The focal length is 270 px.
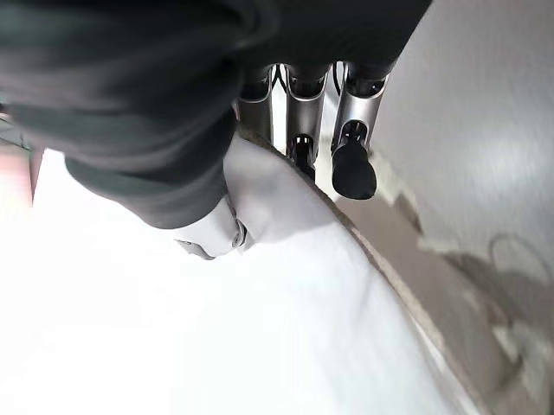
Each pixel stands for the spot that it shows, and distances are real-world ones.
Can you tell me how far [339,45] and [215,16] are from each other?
35 millimetres

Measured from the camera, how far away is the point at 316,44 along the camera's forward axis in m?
0.068

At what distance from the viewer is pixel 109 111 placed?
0.051 meters

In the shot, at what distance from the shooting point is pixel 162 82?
0.166 feet

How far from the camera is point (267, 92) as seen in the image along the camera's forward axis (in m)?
0.124

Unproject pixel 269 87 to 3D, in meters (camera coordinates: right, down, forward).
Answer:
(0.003, -0.061, 0.125)

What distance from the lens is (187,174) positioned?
0.073 m

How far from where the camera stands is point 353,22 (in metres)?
0.064

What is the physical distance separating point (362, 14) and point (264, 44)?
23mm

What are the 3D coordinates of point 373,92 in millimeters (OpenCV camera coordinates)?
(48, -57, 121)

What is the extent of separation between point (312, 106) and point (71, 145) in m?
0.101

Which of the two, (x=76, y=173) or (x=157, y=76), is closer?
(x=157, y=76)

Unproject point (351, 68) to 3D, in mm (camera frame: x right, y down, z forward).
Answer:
(36, -63, 114)

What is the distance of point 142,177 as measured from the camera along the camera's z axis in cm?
7.1

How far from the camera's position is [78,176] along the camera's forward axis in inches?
2.76

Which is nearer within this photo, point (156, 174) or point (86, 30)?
point (86, 30)

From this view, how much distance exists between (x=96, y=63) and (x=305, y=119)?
0.102m

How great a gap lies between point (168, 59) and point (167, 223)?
5.4cm

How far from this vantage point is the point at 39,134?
5.5cm

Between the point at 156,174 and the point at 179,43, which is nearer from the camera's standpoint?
the point at 179,43

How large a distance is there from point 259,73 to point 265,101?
1.3 centimetres
